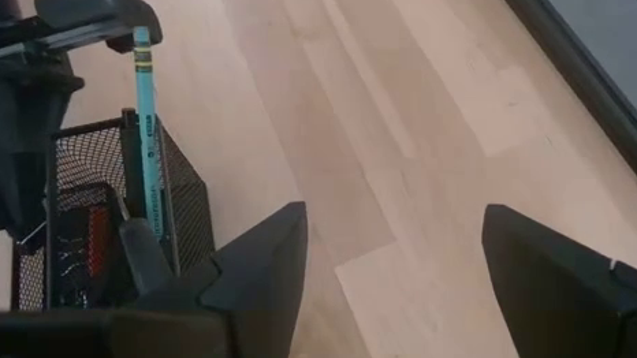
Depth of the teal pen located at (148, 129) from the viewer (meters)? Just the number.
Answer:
0.227
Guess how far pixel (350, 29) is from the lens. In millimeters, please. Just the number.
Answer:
382
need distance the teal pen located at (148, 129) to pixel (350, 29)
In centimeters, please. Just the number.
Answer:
21.9
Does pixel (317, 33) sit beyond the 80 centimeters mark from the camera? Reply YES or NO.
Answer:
NO
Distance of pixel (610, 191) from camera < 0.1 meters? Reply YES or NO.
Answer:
NO
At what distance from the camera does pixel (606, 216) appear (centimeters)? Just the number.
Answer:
30.7
